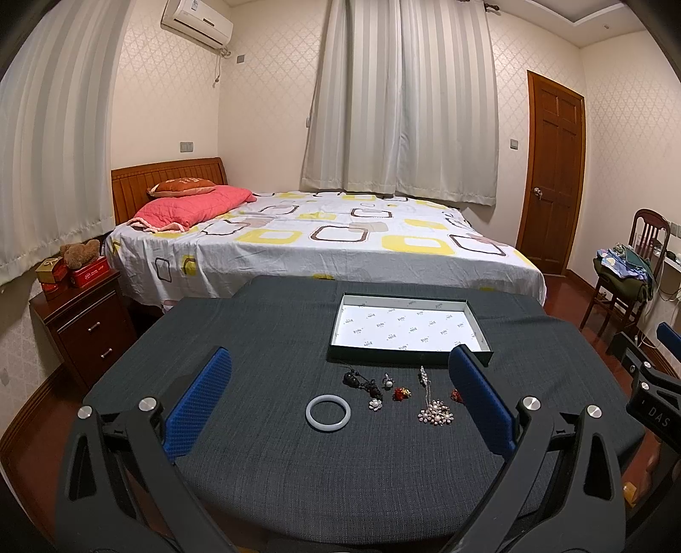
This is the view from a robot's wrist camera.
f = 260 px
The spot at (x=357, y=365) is 0.0 centimeters above the table.
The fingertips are 26.6 centimeters off the table.
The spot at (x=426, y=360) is 1.8 centimeters above the table.
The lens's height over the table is 35.1 centimeters.
